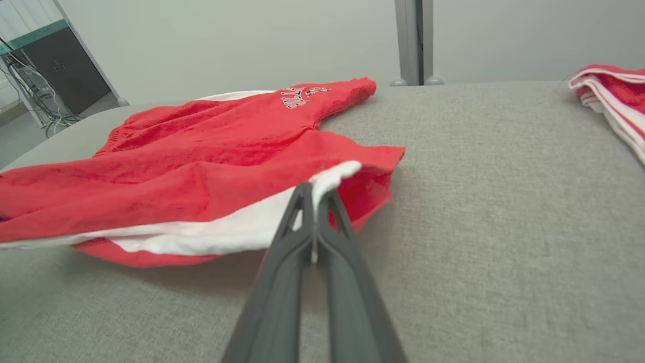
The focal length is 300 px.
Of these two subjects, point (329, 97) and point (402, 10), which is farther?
point (402, 10)

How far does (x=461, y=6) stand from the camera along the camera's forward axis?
20.10 inches

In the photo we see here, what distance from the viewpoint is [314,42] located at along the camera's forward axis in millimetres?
648

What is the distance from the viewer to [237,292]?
174 mm

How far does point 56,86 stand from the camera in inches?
65.41

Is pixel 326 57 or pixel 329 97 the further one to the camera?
pixel 326 57

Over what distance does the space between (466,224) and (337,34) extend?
0.56 m

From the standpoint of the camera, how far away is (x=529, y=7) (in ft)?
1.56

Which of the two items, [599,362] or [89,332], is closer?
[599,362]

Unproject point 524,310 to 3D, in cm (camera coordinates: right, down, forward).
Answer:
(9.2, 5.9, 13.6)

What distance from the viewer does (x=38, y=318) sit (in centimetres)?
19.9

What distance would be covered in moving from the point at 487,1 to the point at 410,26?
130 millimetres

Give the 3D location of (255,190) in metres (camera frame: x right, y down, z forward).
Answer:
(-0.039, 0.005, 0.172)

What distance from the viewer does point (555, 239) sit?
0.16 metres

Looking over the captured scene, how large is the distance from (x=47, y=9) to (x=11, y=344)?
2859 mm

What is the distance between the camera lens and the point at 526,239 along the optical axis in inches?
6.35

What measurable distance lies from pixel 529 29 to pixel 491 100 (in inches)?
13.07
